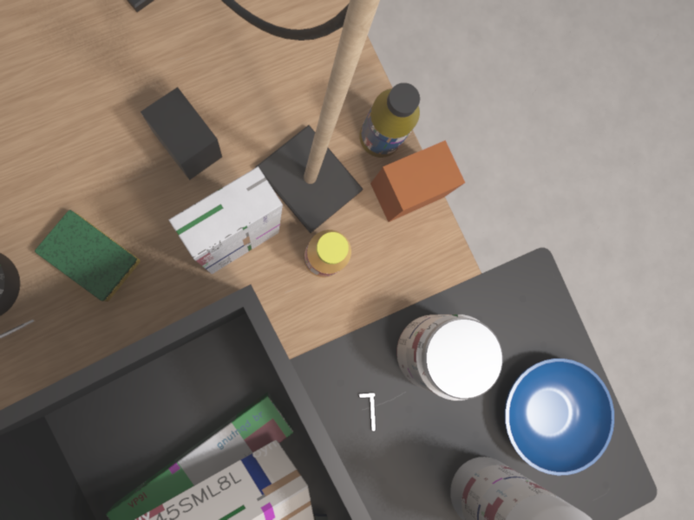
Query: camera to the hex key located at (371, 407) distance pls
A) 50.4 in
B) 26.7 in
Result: B) 26.7 in
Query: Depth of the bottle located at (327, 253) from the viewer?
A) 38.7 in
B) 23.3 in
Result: B) 23.3 in
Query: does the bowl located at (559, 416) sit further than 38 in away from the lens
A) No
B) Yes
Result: A) No
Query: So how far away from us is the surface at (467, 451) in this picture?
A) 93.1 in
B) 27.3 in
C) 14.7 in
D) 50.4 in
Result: B) 27.3 in
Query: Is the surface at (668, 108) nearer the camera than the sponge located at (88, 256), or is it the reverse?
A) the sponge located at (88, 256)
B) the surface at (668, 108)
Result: A) the sponge located at (88, 256)
